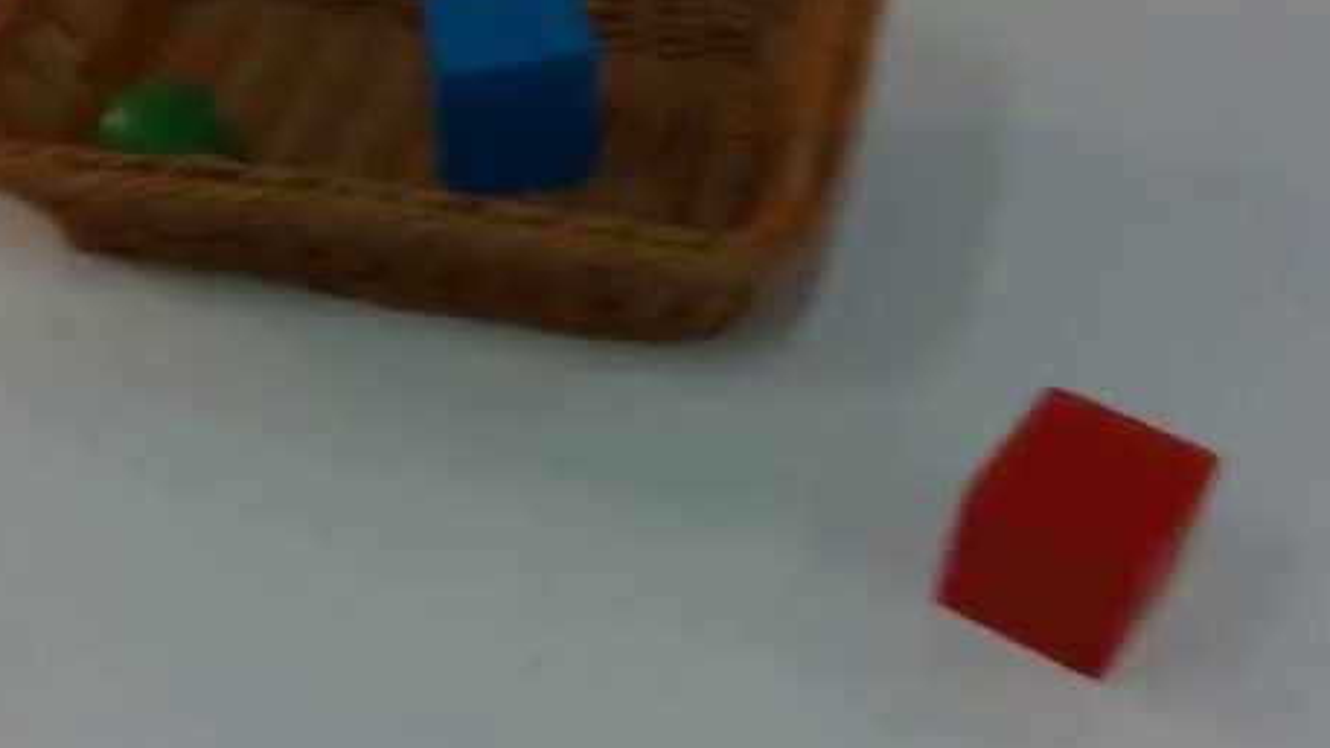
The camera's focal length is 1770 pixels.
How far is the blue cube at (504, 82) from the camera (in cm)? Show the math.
Physical size ≈ 5.1 cm
Endpoints: (433, 90), (595, 73)
Size in pixels = √((595 − 433)² + (90 − 73)²) = 163 px
Depth = focal length × physical size / size in pixels = 1770 × 5.1 / 163 = 55.4 cm
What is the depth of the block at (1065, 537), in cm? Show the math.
Physical size ≈ 6.5 cm
Endpoints: (1014, 640), (1126, 416)
Size in pixels = √((1126 − 1014)² + (640 − 416)²) = 250 px
Depth = focal length × physical size / size in pixels = 1770 × 6.5 / 250 = 46.0 cm
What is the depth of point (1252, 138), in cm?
61.7
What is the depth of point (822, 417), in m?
0.537
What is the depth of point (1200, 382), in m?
0.540
